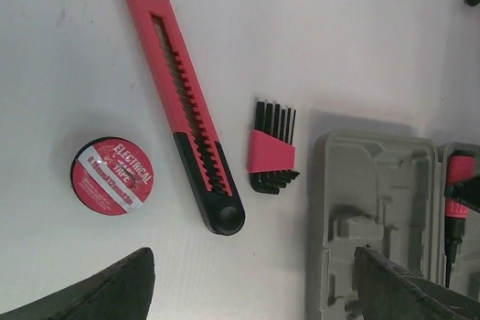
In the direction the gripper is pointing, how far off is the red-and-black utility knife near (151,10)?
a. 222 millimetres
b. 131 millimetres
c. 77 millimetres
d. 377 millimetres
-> b
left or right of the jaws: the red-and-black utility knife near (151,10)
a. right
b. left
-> b
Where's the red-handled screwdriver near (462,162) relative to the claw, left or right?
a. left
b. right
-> b
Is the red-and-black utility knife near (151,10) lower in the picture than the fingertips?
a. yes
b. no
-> b
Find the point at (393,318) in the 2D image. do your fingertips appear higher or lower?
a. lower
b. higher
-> b
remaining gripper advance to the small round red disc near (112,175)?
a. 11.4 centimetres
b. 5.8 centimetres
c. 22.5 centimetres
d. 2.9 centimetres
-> b
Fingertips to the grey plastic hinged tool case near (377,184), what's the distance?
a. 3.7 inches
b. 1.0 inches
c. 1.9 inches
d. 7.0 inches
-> d
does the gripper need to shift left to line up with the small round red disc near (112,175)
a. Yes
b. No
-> a
